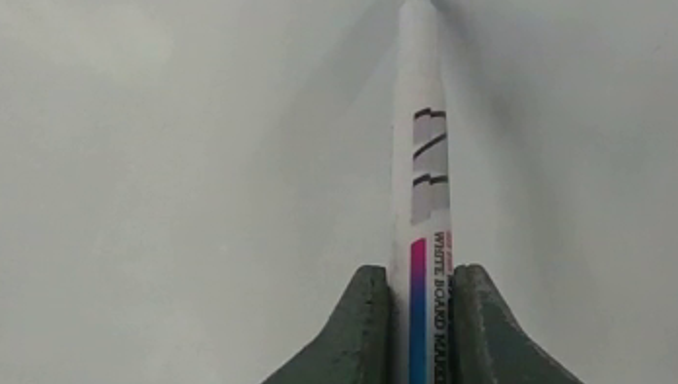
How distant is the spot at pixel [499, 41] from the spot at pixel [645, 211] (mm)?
Around 54 millimeters.
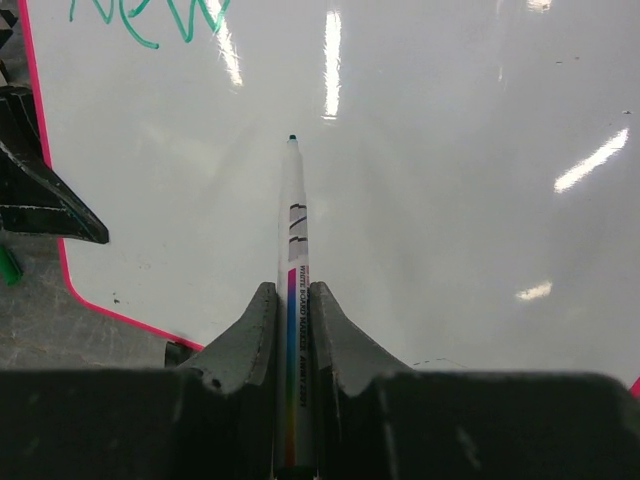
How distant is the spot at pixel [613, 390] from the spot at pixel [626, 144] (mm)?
Around 214 millimeters.
